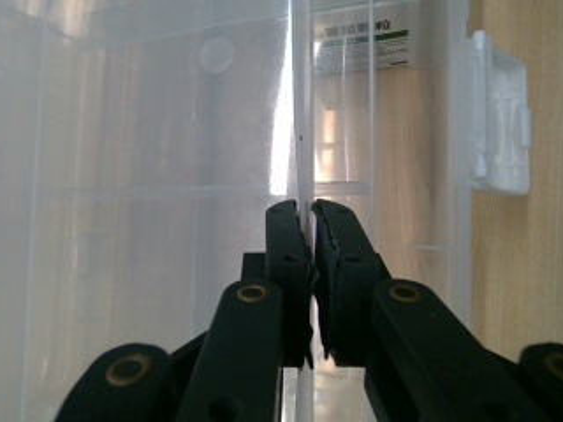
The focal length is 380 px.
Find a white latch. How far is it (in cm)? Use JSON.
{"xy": [504, 76], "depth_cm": 18.5}
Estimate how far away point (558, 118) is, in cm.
23.0
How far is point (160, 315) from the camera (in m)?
0.220
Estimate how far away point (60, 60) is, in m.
0.252
